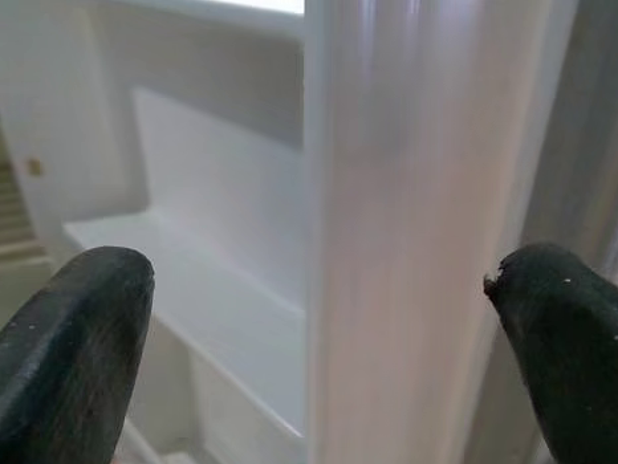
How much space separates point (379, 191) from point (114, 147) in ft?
1.111

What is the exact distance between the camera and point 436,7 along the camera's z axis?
132mm

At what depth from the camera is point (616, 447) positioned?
0.069m

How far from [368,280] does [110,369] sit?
99 mm

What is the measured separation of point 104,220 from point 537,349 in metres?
0.419

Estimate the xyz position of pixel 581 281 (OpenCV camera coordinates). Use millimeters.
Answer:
(42, 8, 83)

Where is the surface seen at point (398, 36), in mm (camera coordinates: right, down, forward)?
(21, -47, 130)

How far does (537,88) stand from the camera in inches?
6.08

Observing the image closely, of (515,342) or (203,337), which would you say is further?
(203,337)

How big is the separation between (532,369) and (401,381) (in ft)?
0.363

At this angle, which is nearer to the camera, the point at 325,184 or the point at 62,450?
the point at 62,450

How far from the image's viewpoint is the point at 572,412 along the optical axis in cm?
7.8

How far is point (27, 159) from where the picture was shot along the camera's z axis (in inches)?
16.07

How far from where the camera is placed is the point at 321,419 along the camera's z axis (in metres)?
0.190

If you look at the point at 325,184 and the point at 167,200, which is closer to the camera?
the point at 325,184

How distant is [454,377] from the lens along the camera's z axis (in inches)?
8.06

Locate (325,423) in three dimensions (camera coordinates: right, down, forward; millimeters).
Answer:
(6, 70, 192)

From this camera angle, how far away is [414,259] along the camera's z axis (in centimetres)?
16.8

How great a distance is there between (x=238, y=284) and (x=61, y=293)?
288mm

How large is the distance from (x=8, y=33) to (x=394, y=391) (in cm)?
35.6

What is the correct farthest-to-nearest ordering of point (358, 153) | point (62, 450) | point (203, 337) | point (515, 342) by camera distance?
point (203, 337), point (358, 153), point (515, 342), point (62, 450)

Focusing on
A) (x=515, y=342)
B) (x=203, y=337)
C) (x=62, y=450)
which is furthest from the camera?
(x=203, y=337)

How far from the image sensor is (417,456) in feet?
0.733
